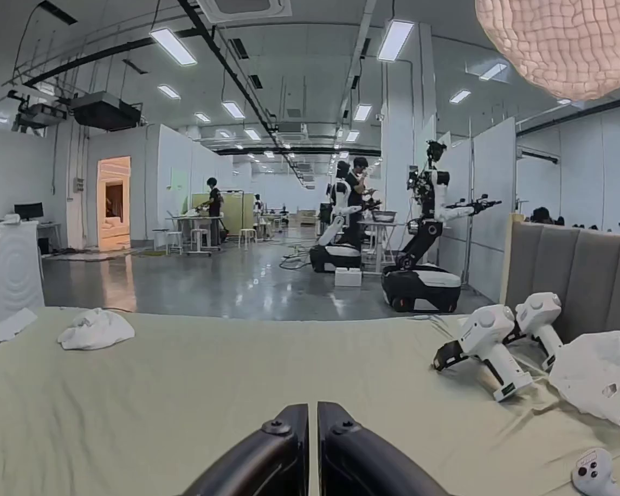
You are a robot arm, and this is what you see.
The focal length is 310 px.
* **farther of pixel (138, 456) and pixel (286, 57):** pixel (286, 57)
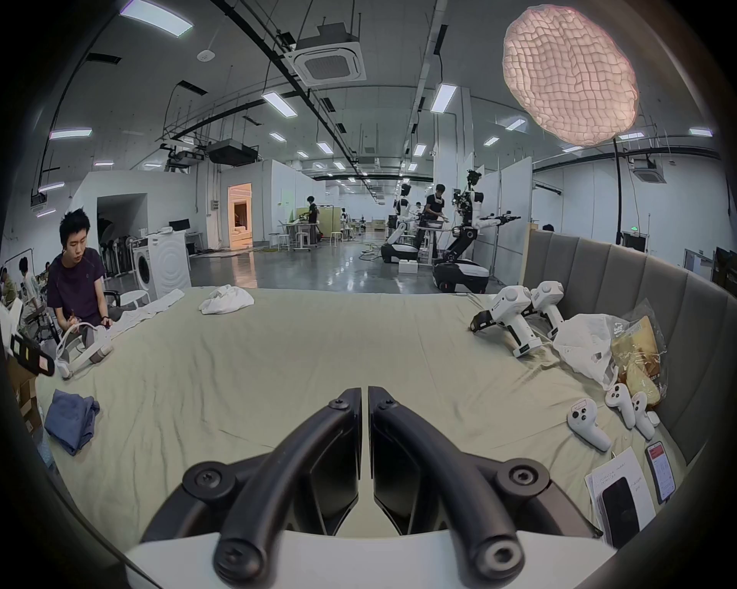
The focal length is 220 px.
* **farther of pixel (293, 161) and pixel (215, 152):** pixel (293, 161)
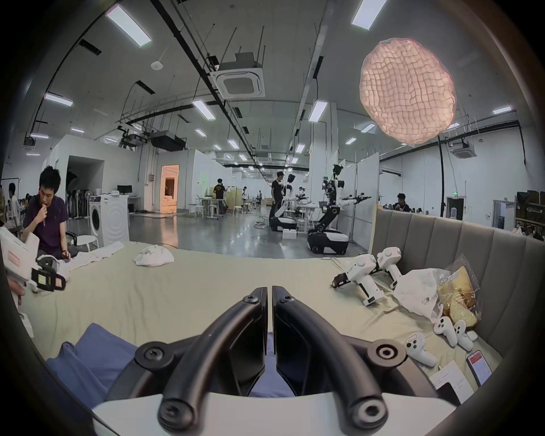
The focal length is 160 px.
* **farther of pixel (194, 129) and pixel (298, 282):** pixel (194, 129)
